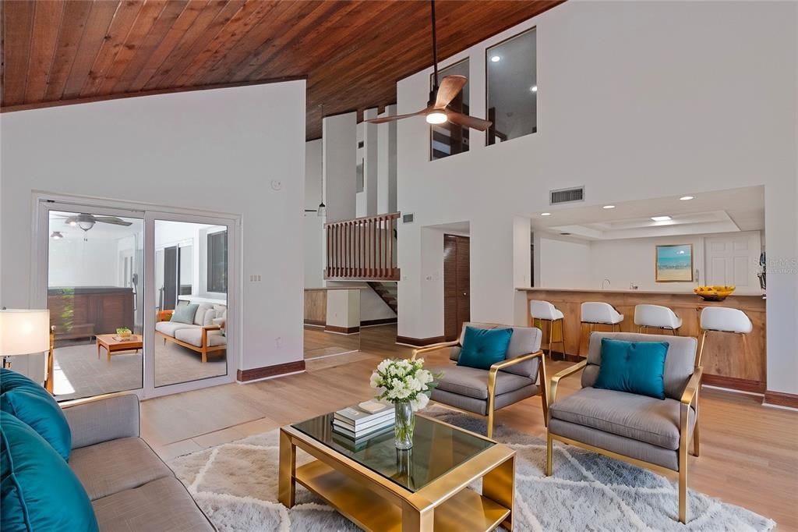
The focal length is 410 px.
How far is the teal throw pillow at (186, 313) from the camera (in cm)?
479.7
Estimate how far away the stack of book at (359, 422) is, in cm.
239.3
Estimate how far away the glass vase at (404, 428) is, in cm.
217.2
